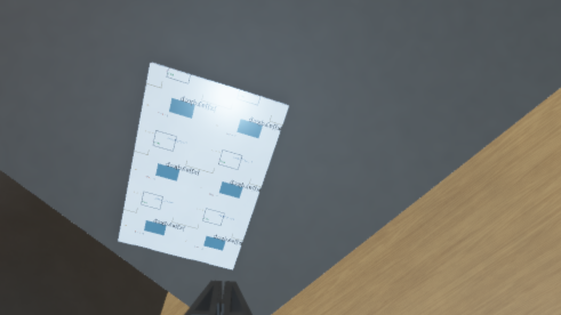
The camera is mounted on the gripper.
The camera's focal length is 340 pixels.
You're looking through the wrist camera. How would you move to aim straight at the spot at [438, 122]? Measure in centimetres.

24.0 cm to the right, then 2.7 cm up.

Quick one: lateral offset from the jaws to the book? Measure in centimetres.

5.4 cm to the left.

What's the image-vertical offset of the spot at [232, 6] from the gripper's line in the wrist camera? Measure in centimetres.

15.2 cm up.

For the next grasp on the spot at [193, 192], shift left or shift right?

Left.

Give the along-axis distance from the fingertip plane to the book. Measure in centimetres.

Around 28.9 cm.

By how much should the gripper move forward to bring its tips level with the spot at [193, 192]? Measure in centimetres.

Around 29.0 cm.

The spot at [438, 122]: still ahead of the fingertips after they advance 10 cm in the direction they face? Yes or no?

Yes.

